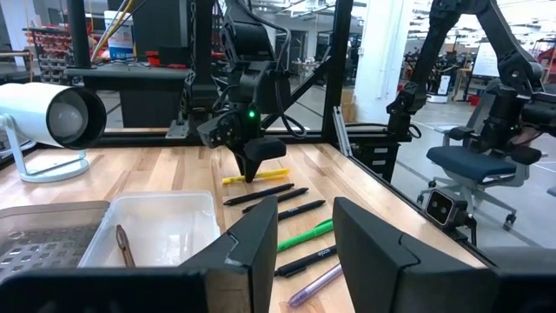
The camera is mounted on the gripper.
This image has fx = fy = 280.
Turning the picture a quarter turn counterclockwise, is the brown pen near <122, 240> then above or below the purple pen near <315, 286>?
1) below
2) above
1
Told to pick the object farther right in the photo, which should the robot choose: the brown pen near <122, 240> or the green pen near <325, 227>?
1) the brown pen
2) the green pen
2
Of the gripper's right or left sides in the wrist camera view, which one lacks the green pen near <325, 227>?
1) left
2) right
1
